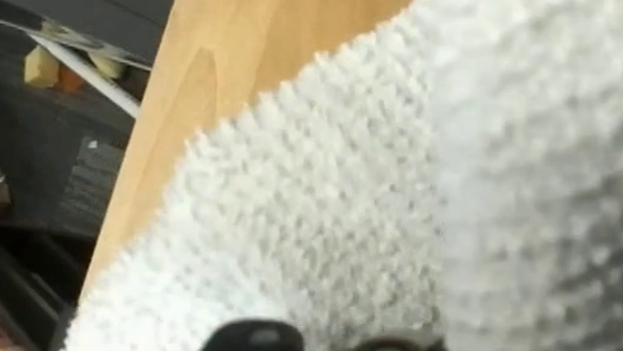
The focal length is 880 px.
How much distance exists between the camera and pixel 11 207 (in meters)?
2.08

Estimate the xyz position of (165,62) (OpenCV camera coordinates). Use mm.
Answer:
(-77, -60, 475)

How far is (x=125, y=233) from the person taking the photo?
46.5 cm

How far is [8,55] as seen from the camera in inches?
86.59

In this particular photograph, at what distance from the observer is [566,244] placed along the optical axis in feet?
0.37

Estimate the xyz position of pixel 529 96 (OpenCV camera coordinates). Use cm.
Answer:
(2.8, -1.0, 11.1)

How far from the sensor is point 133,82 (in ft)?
6.05

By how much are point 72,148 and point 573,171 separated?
1.97 meters

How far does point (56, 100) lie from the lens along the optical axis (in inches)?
80.83

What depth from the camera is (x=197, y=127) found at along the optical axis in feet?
1.48

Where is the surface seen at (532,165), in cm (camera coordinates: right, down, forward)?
(2.9, -0.1, 11.1)

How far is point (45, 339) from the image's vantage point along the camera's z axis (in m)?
1.12

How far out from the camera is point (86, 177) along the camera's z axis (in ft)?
6.37
